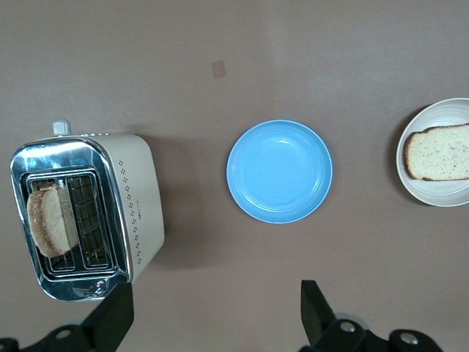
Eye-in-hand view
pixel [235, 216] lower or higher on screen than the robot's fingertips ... Higher.
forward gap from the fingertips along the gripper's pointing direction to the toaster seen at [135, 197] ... 0.29 m.
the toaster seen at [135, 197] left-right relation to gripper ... Left.
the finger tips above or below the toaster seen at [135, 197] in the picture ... Below.
